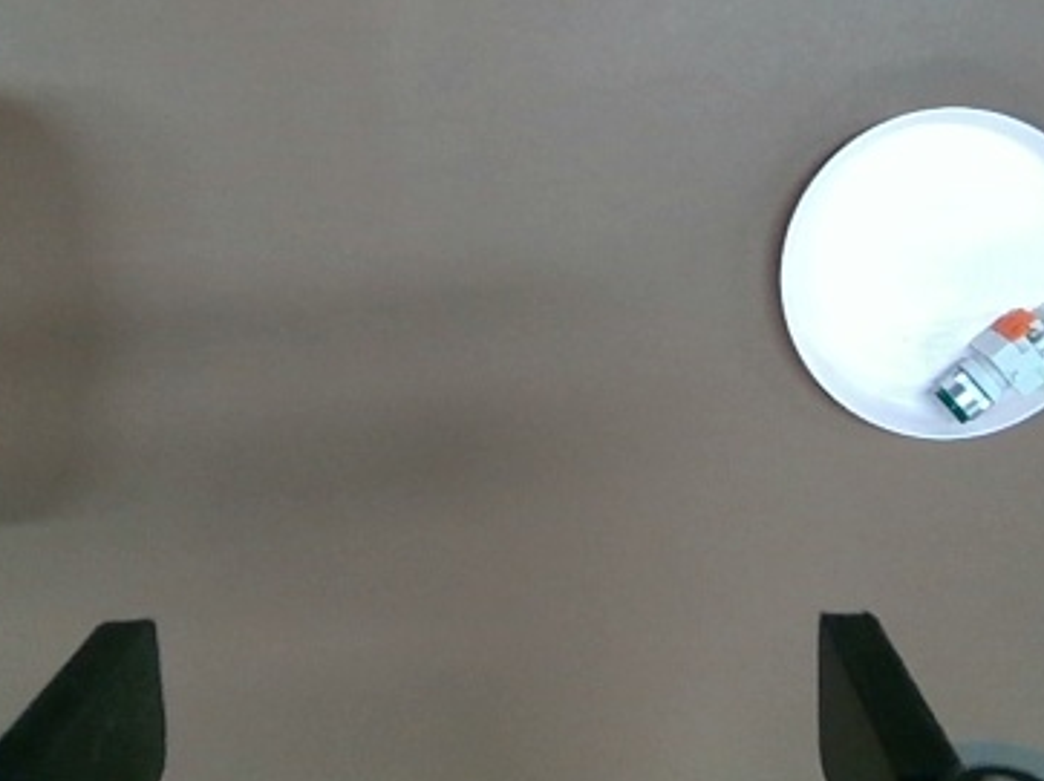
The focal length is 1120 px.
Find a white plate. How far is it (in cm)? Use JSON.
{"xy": [950, 220], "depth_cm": 62.2}
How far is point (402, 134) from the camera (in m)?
0.63
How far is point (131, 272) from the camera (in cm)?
64.8
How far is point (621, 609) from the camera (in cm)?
65.9
